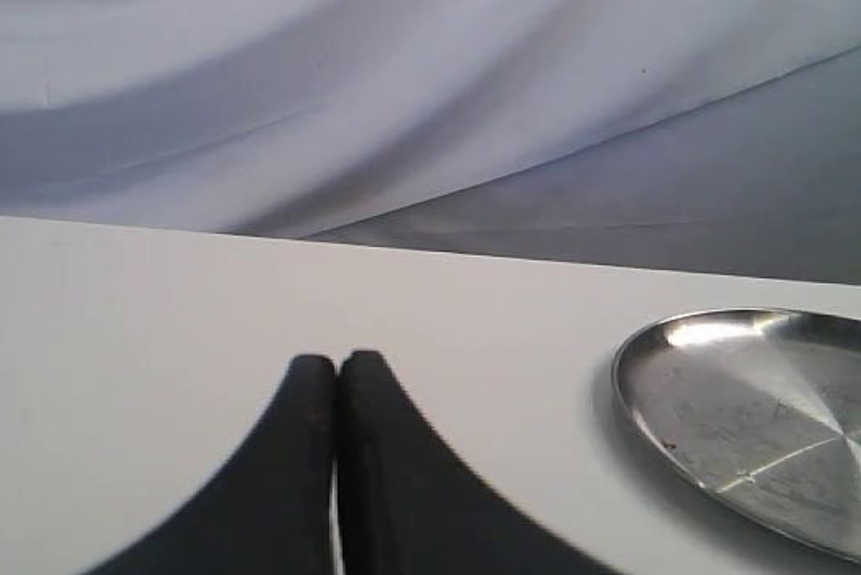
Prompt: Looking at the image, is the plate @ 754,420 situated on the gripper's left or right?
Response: Right.

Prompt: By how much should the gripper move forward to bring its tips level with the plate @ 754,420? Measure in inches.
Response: 11.4 in.

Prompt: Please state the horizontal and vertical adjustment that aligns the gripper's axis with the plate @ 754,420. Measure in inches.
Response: 9.3 in to the right, 7.5 in down.

